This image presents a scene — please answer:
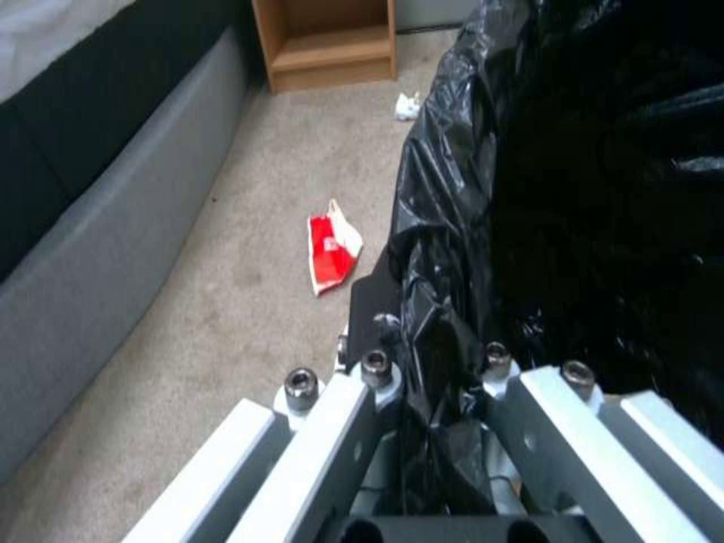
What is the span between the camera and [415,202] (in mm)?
122

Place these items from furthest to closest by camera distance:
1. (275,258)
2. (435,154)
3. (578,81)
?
(275,258)
(578,81)
(435,154)

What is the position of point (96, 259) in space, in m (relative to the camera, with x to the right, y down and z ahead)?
(-0.397, -0.019, 0.550)

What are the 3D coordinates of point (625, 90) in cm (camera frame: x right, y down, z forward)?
(11.9, -6.3, 16.6)

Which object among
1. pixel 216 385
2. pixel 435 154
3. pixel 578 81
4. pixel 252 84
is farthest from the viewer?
pixel 252 84

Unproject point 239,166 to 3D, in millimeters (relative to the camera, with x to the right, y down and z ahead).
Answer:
(-302, -205, 915)

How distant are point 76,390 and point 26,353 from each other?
0.326ft

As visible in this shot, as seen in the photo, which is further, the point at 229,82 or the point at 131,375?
the point at 229,82

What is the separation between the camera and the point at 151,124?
663 millimetres

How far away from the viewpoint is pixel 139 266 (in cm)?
63.0

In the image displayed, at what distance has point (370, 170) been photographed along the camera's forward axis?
0.838m

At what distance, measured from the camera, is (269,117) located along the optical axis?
105.0cm

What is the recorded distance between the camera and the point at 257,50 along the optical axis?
3.779 feet

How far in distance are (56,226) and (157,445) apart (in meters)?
0.266

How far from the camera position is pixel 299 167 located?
0.879m

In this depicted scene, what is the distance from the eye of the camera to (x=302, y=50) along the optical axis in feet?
3.774

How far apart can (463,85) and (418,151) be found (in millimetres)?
22

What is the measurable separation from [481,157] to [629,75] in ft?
0.303

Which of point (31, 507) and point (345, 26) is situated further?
point (345, 26)

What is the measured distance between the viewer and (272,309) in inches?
24.83

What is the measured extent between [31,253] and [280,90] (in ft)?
2.618

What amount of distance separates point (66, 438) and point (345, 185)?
1.911 ft

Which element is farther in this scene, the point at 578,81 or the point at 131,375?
the point at 131,375
